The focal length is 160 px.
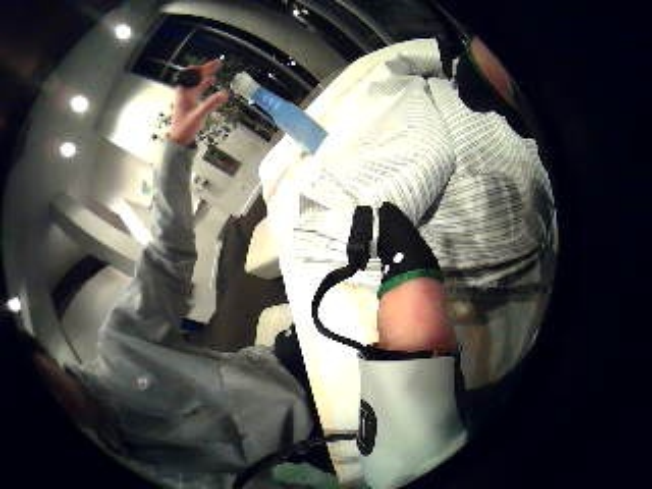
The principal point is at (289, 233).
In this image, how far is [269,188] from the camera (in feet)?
1.568

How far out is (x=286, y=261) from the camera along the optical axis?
23.8 centimetres

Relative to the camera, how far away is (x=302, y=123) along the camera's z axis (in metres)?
0.266

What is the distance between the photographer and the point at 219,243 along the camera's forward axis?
12.316 ft

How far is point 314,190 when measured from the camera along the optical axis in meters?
0.180

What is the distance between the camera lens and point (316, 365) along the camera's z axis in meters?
0.124

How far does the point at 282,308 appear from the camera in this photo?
684 millimetres

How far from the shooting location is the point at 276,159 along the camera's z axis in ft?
1.970

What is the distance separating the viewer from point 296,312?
176 mm
